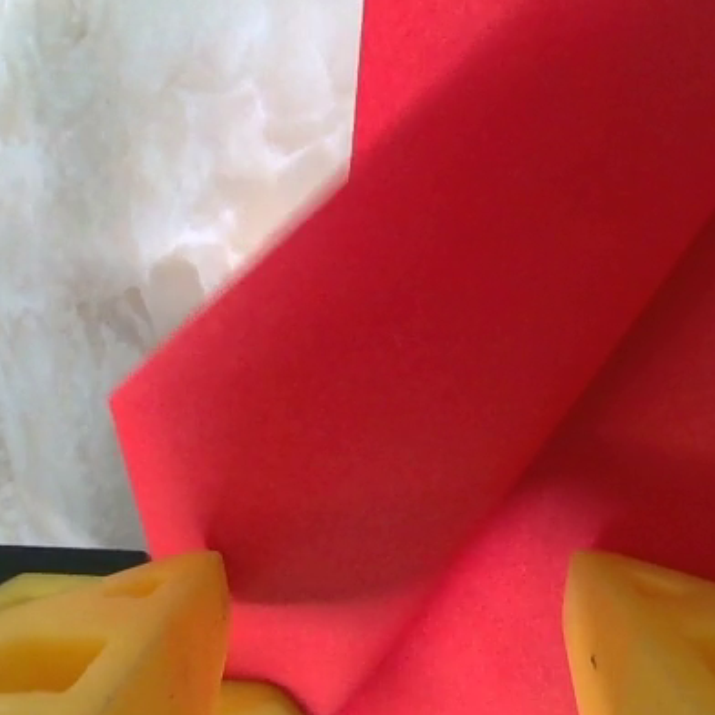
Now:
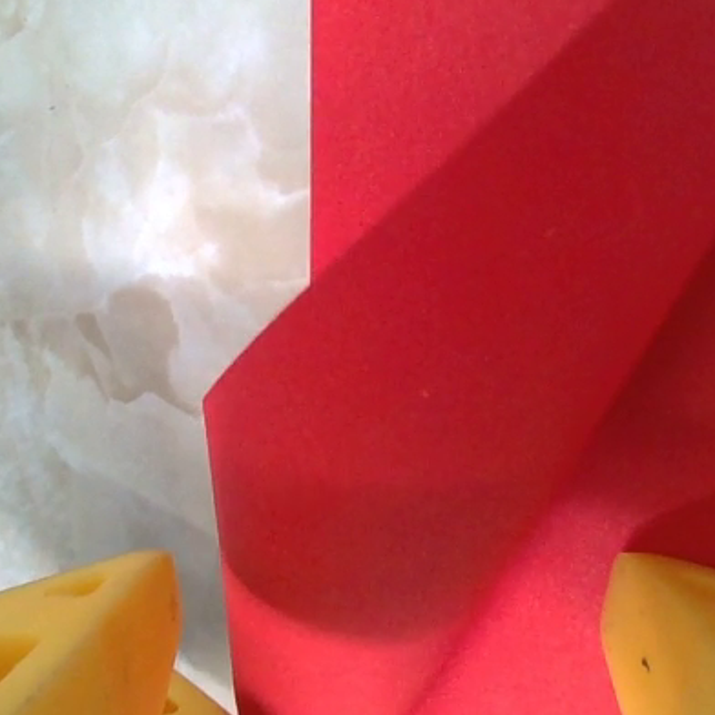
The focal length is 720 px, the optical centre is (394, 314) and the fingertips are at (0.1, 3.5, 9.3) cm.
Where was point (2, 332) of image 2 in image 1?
[69, 313]
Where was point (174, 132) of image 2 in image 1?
[198, 110]
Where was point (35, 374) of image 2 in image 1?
[94, 348]
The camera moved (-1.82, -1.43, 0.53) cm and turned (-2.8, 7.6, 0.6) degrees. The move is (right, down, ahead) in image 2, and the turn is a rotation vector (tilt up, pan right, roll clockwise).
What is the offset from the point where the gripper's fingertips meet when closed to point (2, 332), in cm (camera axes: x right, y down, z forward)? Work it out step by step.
Same point in image 1: (69, 313)
Lens distortion: small
With the camera's turn undone = (69, 313) rotated by (2.8, -7.6, -0.6) degrees = (-55, 281)
Shift in x = -55 - 2 = -57 px
Pixels from centre = -55 - 394 = -449 px
Depth = (focal length × move right - pixels from centre × move ahead) / shift = (720 × (-1.82) - (-449) × 0.53) / (-57) = (-1310.4 - (-237.97)) / (-57) = -1072.43 / (-57) = 18.8 cm
Right of the camera = (x - centre x) × depth / focal length = (2 - 394) × 18.8 / 720 = -10.2 cm
Down from the camera = (y - centre y) × depth / focal length = (332 - 314) × 18.8 / 720 = 0.5 cm
From the fingertips = (right, down, depth) - fingertips = (-10.2, 0.5, 18.8) - (0.1, 3.5, 9.3) = (-10.3, -3.0, 9.5) cm
Between the fingers? no
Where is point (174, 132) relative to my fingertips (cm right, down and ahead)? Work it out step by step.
Same point in image 1: (198, 110)
Lens distortion: small
With the camera's turn undone = (198, 110) rotated by (2.8, -7.6, -0.6) degrees = (84, 63)
Shift in x = 84 - 174 = -90 px
Pixels from centre = 84 - 394 = -310 px
Depth = (focal length × move right - pixels from centre × move ahead) / shift = (720 × (-1.82) - (-310) × 0.53) / (-90) = (-1310.4 - (-164.3)) / (-90) = -1146.1 / (-90) = 12.7 cm
Right of the camera = (x - centre x) × depth / focal length = (174 - 394) × 12.7 / 720 = -3.9 cm
Down from the camera = (y - centre y) × depth / focal length = (132 - 314) × 12.7 / 720 = -3.2 cm
From the fingertips = (right, down, depth) - fingertips = (-3.9, -3.2, 12.7) - (0.1, 3.5, 9.3) = (-4.0, -6.7, 3.4) cm
Between the fingers? no
